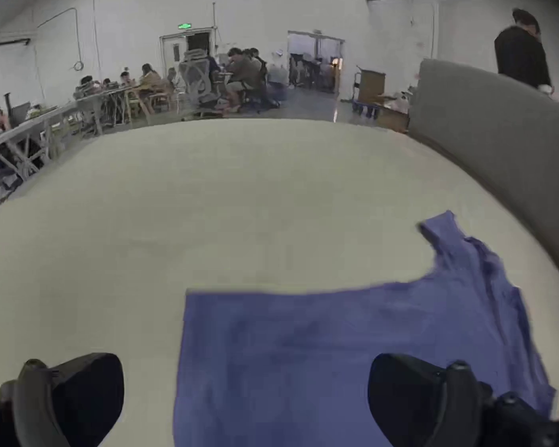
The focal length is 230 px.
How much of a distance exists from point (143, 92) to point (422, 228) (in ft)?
16.627

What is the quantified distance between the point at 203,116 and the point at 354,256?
372.1 centimetres

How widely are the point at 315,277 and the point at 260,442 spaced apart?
0.210 metres

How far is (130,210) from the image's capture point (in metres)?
0.390

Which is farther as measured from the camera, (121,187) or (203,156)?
(203,156)

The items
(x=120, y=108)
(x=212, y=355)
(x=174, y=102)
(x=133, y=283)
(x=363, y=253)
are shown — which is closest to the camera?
(x=212, y=355)

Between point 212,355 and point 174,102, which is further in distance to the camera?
point 174,102

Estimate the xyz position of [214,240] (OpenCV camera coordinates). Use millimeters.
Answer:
(-100, 26, 338)

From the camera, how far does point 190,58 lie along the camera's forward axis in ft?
8.474

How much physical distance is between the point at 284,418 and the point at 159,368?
0.136 meters

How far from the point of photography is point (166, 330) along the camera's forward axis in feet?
0.696

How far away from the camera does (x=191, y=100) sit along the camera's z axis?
297.7cm

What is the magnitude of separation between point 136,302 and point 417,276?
16.01 inches

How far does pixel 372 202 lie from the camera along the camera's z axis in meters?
0.478

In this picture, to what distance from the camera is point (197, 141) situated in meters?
0.752

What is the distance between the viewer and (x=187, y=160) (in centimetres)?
60.2

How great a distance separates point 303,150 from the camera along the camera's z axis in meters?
0.705

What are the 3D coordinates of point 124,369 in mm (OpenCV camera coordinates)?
(-159, 154, 165)

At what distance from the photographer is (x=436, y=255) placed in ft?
1.170

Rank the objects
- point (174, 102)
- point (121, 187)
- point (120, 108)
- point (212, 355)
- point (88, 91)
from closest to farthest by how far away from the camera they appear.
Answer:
point (212, 355) < point (121, 187) < point (88, 91) < point (120, 108) < point (174, 102)

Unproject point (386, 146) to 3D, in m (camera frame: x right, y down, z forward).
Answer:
(0.469, -0.339, 0.896)

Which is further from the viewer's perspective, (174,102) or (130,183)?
(174,102)

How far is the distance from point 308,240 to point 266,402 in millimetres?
243
